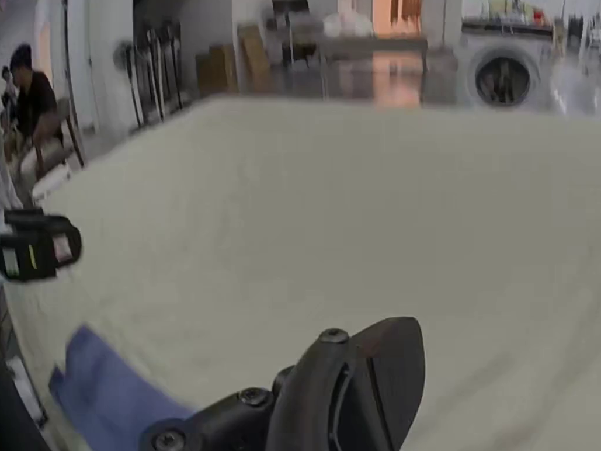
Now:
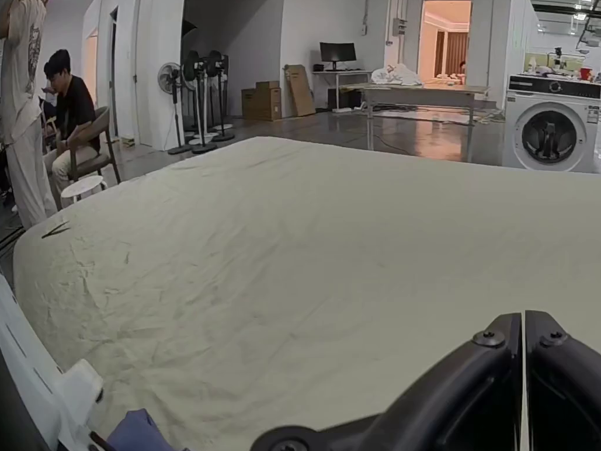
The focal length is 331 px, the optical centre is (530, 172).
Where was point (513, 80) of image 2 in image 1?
[466, 27]
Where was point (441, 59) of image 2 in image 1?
[396, 4]
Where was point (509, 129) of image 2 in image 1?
[463, 75]
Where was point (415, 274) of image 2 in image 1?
[366, 210]
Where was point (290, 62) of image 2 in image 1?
[242, 21]
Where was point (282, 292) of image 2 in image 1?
[246, 239]
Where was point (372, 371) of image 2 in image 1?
[328, 298]
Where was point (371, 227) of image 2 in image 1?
[325, 171]
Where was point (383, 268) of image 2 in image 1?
[336, 207]
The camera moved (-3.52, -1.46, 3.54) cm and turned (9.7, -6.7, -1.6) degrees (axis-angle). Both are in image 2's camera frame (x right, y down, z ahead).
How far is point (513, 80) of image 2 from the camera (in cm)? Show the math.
Same point in image 1: (466, 27)
Lens distortion: too large to triangulate
Depth by eye ≈ 202.7 cm
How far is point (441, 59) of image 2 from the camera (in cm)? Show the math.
Same point in image 1: (396, 4)
Lens distortion: too large to triangulate
Depth by eye ≈ 717.3 cm
